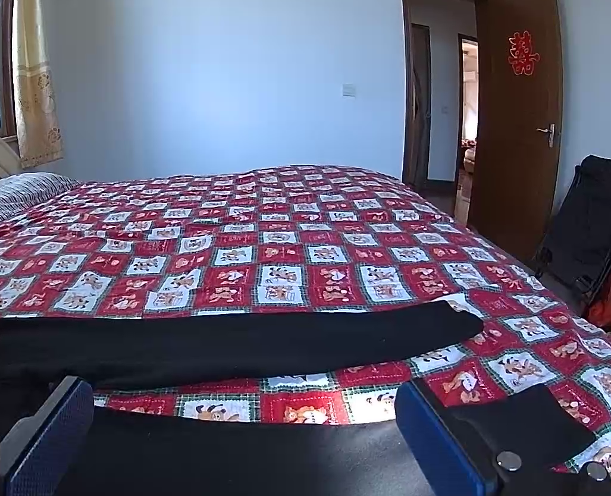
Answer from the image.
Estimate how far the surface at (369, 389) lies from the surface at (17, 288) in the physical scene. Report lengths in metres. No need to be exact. roughly 0.7 metres
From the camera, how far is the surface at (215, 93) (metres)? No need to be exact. roughly 2.3 metres
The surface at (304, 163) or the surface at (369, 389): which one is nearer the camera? the surface at (369, 389)
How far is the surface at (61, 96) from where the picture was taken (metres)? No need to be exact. roughly 2.0 metres
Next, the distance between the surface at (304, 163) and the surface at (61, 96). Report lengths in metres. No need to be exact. roughly 1.9 metres
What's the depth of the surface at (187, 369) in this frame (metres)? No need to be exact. roughly 0.4 metres
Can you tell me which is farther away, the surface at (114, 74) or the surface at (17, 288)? the surface at (114, 74)
